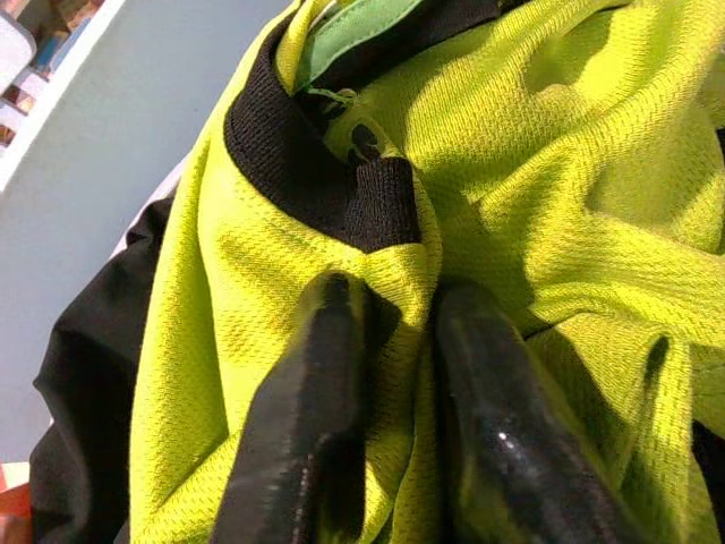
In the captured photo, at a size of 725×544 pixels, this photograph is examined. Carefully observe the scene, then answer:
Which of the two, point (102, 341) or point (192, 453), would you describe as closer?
point (192, 453)

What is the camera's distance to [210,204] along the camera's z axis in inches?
4.19

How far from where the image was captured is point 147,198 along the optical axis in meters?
0.26

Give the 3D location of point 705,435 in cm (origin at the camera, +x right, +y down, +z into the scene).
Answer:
(5.9, 2.9, 7.9)

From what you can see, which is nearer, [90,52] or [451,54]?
[451,54]

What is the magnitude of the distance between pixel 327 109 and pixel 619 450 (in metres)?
0.09

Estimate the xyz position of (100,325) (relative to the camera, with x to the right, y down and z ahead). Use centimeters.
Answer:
(-13.2, 2.7, 22.8)

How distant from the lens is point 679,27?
0.09 m

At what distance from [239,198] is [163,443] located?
5.6 centimetres

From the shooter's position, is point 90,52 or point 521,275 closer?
point 521,275

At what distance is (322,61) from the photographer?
105 millimetres

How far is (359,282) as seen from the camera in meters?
0.09

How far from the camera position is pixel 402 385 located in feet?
0.27

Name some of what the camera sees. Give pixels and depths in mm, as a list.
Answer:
- lime-green shirt (543,227): 94 mm

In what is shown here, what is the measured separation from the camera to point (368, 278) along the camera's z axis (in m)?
0.09

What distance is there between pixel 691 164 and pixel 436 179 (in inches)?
2.14

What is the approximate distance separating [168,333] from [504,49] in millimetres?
101

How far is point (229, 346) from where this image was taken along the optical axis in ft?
0.34
